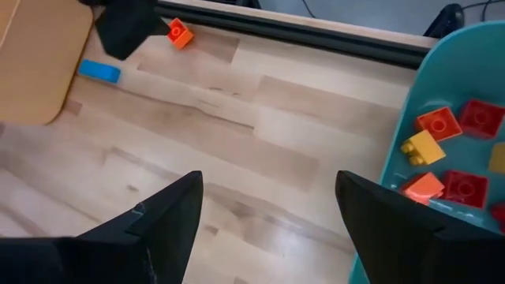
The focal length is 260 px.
[request] Before the grasp: does the small orange-red cube block seen at (179, 35) fit within a 0.061 m grip aperture?
[A] Yes
[B] No
[reply] A
